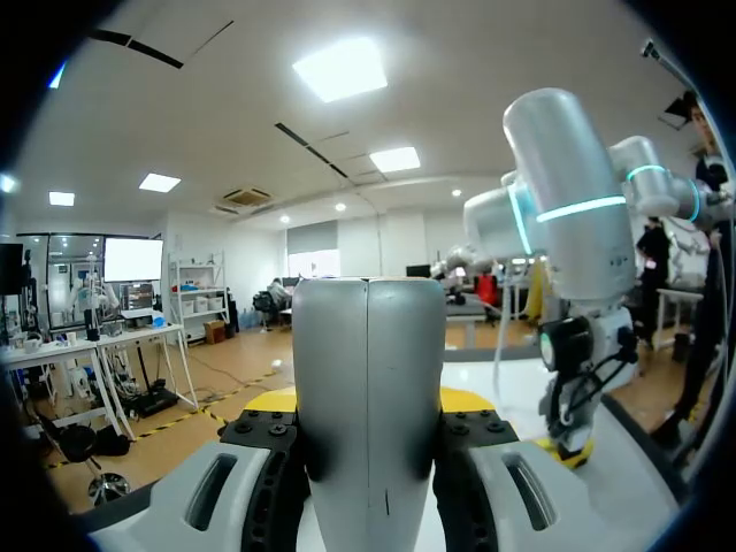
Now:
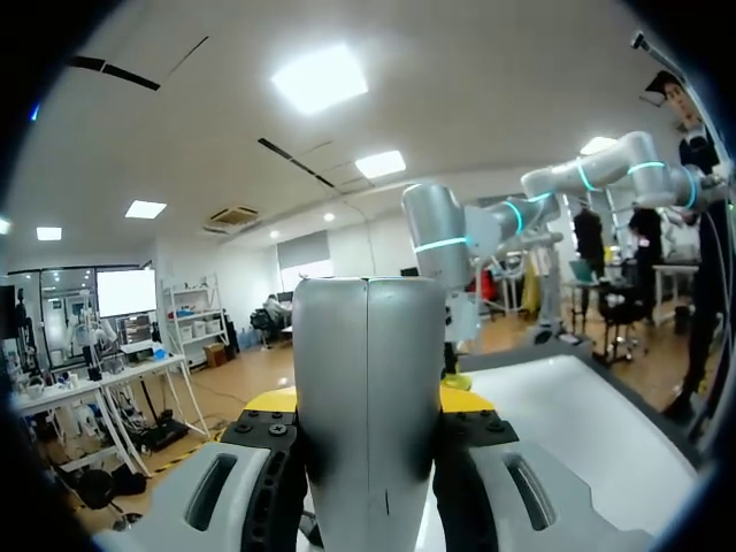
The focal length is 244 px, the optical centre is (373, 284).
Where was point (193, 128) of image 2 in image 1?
[213, 108]
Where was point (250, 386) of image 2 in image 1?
[246, 366]
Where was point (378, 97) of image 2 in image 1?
[396, 93]
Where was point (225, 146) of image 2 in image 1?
[243, 128]
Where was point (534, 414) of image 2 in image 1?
[503, 407]
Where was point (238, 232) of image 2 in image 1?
[249, 214]
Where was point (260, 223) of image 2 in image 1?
[272, 207]
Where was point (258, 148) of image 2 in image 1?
[274, 133]
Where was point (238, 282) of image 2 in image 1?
[245, 263]
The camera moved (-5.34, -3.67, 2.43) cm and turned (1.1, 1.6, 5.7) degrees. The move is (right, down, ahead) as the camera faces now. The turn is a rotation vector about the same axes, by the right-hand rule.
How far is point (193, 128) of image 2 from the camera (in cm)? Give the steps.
Same point in image 1: (213, 108)
Lens distortion: too large to triangulate
Estimated depth ≈ 135.7 cm
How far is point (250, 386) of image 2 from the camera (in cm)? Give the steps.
Same point in image 1: (246, 366)
Lens distortion: too large to triangulate
Estimated depth ≈ 259.7 cm
